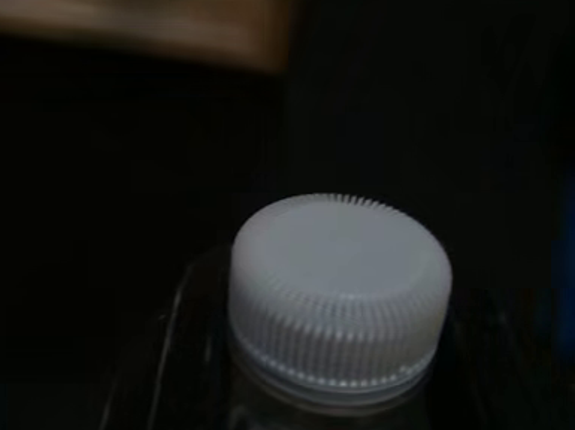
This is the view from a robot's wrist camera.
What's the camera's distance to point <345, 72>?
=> It's roughly 0.554 meters from the lens.
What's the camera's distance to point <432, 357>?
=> It's roughly 0.077 meters from the lens.
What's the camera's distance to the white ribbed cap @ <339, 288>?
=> It's roughly 0.069 meters from the lens.
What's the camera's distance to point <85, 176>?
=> It's roughly 0.500 meters from the lens.
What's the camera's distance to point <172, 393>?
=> It's roughly 0.067 meters from the lens.
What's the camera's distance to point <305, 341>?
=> It's roughly 0.068 meters from the lens.
